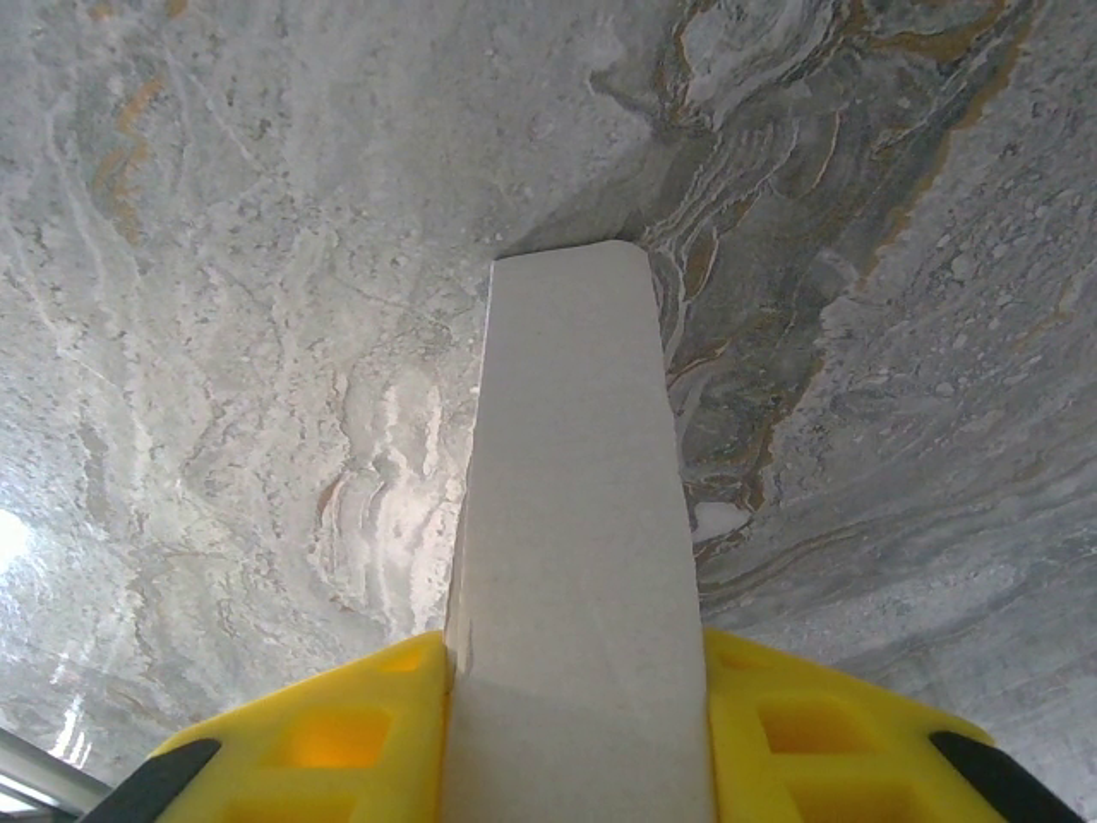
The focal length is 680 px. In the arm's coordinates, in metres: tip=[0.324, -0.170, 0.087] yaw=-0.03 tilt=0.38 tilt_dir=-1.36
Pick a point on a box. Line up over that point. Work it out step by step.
Box: pixel (575, 549)
Where the gripper would land: (531, 324)
Gap right in the picture ≈ 0.003 m
Gap up in the picture ≈ 0.016 m, ignoring height (the point only appears below the landing spot because of the viewpoint)
Picture right, in the arm's axes = (cos(yaw), sin(yaw)) = (cos(-0.03), sin(-0.03)) = (1.000, -0.030)
Picture up, in the arm's axes = (-sin(yaw), cos(yaw)) = (0.030, 1.000)
Move = gap right × picture right + gap up × picture up = 0.003 × (1.000, -0.030) + 0.016 × (0.030, 1.000) = (0.003, 0.016) m
New position = tip + move = (0.324, -0.170) + (0.003, 0.016) = (0.327, -0.154) m
Length of the move = √(0.003² + 0.016²) = 0.016 m
Lined up to begin with (within 0.02 m)? 0.016 < 0.02, so yes
